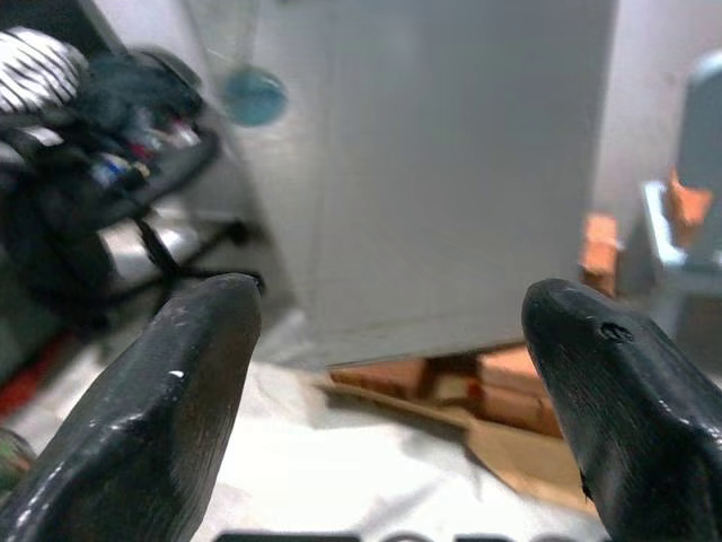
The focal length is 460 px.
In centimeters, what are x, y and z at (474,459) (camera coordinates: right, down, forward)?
(20.8, 35.4, 86.9)

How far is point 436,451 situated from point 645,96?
794 mm

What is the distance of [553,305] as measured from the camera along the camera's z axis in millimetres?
89

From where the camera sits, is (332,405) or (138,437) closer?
(138,437)

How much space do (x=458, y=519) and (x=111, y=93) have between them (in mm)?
1146

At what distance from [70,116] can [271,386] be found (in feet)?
2.434

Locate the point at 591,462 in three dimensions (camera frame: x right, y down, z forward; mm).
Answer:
(37, 31, 73)

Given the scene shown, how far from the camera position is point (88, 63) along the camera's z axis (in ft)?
3.613

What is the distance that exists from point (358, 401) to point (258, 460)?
0.239m

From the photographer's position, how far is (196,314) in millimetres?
74

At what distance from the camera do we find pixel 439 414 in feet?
3.006

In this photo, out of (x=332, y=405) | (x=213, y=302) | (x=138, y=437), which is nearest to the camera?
(x=138, y=437)

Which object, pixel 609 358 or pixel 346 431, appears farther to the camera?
pixel 346 431

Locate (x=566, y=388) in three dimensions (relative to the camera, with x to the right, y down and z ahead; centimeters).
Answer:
(3.7, 2.1, 8.2)

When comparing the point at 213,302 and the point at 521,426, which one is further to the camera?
the point at 521,426

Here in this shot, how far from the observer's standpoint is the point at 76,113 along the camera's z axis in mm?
987

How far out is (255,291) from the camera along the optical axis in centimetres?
10.0

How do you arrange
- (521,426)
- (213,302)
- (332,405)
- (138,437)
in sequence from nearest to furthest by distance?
(138,437)
(213,302)
(521,426)
(332,405)

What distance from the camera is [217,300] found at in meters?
0.079

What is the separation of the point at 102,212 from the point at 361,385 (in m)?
0.649

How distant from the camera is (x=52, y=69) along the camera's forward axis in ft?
3.300

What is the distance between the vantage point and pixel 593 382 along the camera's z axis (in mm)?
73

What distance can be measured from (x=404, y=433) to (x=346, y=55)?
736mm
